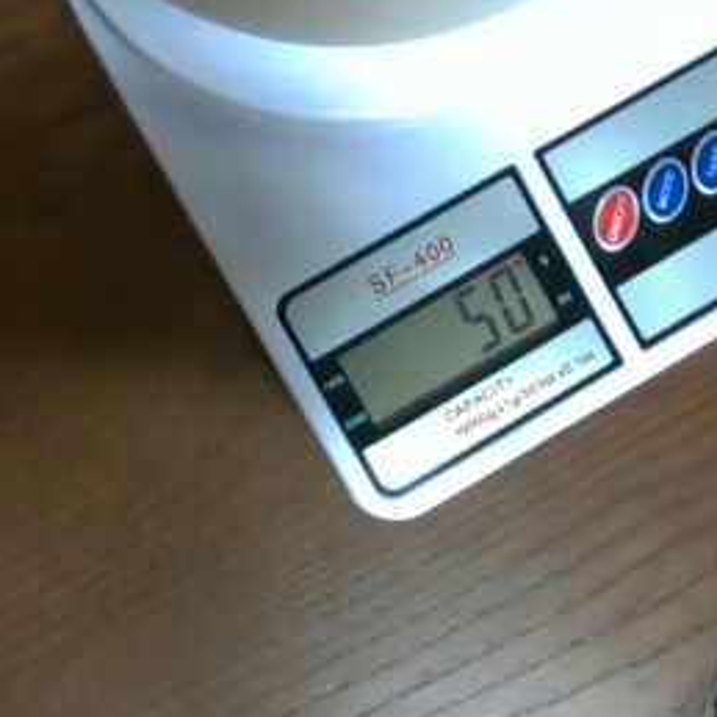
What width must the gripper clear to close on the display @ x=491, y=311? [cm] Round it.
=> 2
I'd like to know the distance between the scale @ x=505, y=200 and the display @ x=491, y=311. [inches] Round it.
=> 1
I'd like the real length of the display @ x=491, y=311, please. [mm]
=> 51
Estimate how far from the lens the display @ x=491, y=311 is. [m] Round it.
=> 0.22
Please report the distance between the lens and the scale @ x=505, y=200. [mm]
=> 215
